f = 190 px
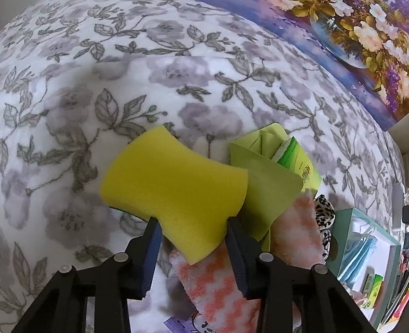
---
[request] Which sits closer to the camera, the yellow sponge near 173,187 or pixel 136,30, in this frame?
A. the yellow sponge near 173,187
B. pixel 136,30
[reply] A. the yellow sponge near 173,187
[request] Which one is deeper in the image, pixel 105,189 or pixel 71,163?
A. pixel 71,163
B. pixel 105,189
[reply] A. pixel 71,163
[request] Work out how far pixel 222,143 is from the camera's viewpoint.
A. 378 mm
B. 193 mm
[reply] B. 193 mm
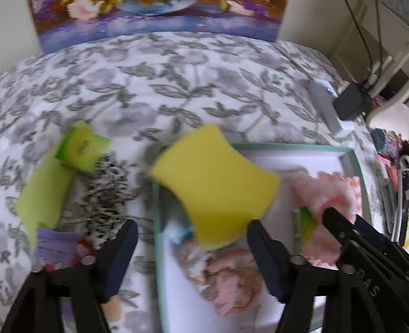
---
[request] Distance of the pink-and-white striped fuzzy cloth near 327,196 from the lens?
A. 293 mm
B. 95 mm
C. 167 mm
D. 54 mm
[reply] C. 167 mm
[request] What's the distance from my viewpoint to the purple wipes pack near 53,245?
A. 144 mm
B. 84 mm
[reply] A. 144 mm
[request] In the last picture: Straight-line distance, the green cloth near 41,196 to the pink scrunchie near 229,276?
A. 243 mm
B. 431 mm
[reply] A. 243 mm
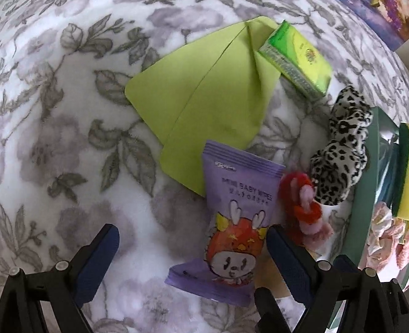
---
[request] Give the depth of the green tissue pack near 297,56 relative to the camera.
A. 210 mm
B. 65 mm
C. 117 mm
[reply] C. 117 mm
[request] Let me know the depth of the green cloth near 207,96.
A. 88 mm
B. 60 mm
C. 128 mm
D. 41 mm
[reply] C. 128 mm
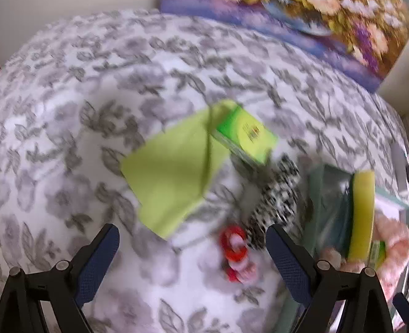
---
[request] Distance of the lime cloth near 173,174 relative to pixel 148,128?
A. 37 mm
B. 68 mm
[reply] B. 68 mm
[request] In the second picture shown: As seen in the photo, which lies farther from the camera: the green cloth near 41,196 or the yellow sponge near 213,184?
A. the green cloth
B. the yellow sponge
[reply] A. the green cloth
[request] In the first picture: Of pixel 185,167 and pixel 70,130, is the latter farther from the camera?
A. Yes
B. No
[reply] A. Yes
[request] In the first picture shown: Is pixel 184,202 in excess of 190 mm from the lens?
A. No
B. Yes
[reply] A. No
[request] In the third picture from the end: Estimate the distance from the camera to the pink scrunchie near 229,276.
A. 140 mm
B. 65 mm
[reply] A. 140 mm
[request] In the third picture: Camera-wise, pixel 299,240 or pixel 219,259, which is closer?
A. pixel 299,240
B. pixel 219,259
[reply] B. pixel 219,259
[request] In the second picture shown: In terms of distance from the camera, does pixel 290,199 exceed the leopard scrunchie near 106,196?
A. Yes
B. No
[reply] A. Yes
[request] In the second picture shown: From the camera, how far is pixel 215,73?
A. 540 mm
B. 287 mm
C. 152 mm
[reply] B. 287 mm
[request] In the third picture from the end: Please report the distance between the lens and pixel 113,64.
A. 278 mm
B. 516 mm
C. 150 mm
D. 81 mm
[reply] A. 278 mm
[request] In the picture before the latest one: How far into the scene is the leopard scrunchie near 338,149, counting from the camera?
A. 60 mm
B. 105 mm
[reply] B. 105 mm
